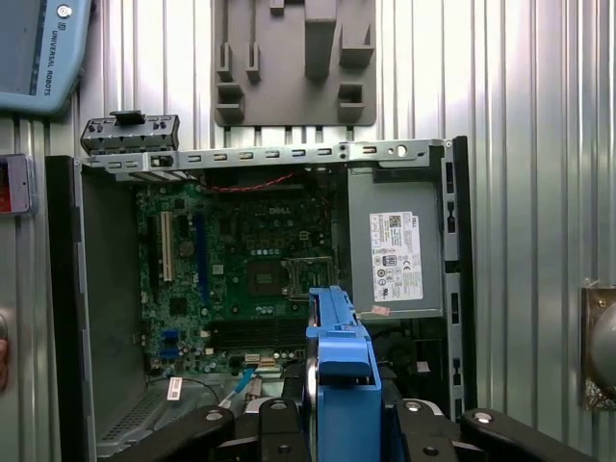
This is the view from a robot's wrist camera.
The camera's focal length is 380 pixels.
* **farther from camera (the surface at (369, 235) vs the surface at (27, 226)):** surface at (27, 226)
* **camera depth of the surface at (371, 79) (cm):** 48.6
* **farther from viewpoint the surface at (309, 401) vs the surface at (179, 331):** surface at (179, 331)
* **the surface at (184, 238) observed depth (cm):** 47.1
* **camera range to the surface at (27, 402) (cm):** 49.6
